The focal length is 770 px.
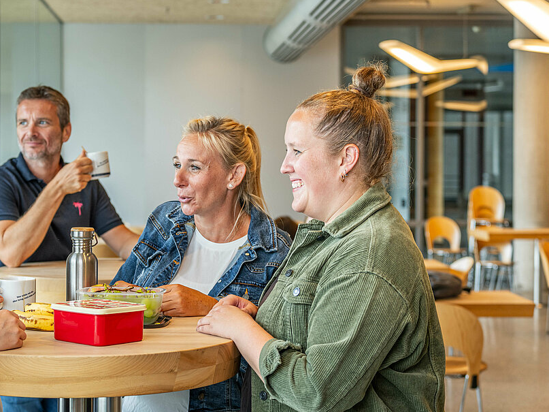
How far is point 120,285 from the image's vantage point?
1.94 metres

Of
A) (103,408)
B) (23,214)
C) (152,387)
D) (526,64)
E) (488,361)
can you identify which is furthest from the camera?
(526,64)

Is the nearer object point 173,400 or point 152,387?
point 152,387

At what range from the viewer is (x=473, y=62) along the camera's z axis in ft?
27.9

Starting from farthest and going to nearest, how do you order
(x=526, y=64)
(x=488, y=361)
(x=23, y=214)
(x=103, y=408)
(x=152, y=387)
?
(x=526, y=64)
(x=488, y=361)
(x=23, y=214)
(x=103, y=408)
(x=152, y=387)

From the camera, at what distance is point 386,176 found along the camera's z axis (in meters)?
1.75

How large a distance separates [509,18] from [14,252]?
361 inches

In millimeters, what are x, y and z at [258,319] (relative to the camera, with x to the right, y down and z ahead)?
(-37, 252, 1695)

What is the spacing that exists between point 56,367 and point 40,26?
7.90 metres

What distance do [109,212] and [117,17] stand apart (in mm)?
6805

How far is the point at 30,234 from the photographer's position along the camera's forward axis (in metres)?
2.93

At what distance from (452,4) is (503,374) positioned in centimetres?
580

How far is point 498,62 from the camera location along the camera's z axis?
10610mm

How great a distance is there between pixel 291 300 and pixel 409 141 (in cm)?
953

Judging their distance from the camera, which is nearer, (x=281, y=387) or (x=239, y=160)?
(x=281, y=387)

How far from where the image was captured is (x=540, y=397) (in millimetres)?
5042

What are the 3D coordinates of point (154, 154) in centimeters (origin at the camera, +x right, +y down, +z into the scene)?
(-159, -68, 1010)

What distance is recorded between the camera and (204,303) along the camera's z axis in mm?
2000

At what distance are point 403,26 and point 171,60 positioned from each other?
3.17 meters

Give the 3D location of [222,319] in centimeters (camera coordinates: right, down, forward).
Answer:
(-12, 25, 168)

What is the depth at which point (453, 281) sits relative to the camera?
425 cm

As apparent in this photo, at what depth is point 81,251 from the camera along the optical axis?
1972 mm

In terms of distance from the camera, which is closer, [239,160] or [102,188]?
[239,160]
